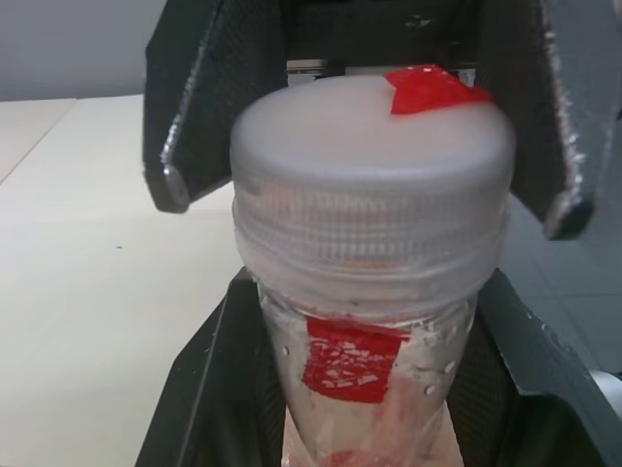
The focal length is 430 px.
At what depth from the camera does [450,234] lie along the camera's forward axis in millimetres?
51

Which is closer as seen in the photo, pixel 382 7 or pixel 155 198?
pixel 155 198

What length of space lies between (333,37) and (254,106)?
3.6cm

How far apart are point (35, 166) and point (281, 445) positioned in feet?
1.609

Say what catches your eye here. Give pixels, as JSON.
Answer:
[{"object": "cap", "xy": [374, 180]}]

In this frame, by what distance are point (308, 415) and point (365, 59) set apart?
69 millimetres

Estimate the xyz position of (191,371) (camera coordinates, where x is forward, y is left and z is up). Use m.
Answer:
(0.061, 0.017, -0.019)

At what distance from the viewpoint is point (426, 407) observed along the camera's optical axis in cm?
6.6

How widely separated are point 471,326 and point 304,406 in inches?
1.09

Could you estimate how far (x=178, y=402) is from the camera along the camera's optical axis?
5.8cm

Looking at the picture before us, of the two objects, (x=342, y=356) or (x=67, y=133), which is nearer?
(x=342, y=356)

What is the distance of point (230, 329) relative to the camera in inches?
2.55

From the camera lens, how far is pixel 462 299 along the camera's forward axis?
0.056 m

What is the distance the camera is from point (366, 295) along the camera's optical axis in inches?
2.04

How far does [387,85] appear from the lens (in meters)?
0.062

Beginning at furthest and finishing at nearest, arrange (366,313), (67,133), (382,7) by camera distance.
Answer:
(67,133)
(382,7)
(366,313)

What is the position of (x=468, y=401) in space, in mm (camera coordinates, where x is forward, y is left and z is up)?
(67, -24, -26)

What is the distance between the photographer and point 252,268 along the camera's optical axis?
0.195 ft
